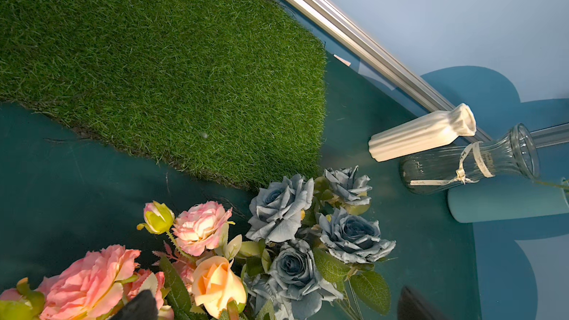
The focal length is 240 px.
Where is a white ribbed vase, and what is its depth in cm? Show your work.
Pixel: (431, 132)
Endpoints: (417, 118), (426, 150)
Size in pixels = sqrt((426 - 417)^2 + (150 - 118)^2) = 33 px
Actual size ≈ 5.7 cm
Distance from the camera = focal length * actual size / size in pixels = 240 * 5.7 / 33 = 41.5 cm
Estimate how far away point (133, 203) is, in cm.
27.9
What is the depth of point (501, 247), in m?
0.664
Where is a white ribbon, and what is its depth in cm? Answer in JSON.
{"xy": [473, 148], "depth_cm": 46.0}
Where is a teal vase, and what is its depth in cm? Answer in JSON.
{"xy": [501, 198], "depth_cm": 55.6}
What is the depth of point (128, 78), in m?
0.294
